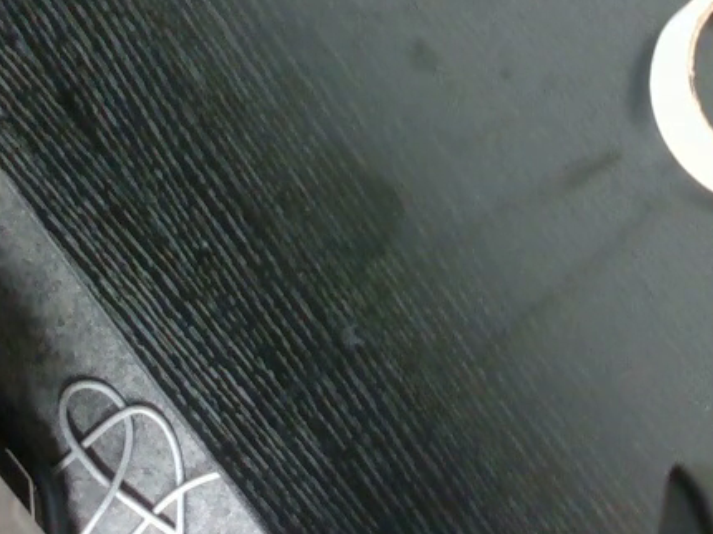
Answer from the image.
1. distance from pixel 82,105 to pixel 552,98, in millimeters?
179 millimeters.
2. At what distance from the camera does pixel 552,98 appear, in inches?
15.5 inches.
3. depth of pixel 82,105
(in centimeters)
35.3 centimeters.
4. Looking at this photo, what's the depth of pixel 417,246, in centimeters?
37.3 centimeters.
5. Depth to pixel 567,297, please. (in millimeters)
384 millimeters.
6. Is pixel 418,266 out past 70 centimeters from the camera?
No.
